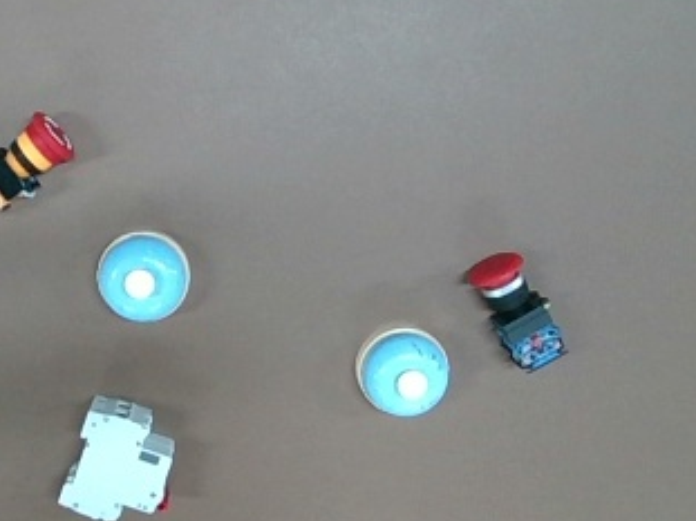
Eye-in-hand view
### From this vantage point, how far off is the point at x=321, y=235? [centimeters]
It's 61.0 centimeters away.

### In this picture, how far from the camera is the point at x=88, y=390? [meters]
The depth is 0.605 meters.

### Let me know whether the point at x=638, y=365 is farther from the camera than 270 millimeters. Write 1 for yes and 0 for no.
1

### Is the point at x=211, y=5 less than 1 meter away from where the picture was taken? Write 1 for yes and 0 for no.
1

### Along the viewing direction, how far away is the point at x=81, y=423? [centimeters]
I'd estimate 60.8 centimeters.

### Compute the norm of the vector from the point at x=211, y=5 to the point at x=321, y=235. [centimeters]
Straight line: 17.3 centimeters.

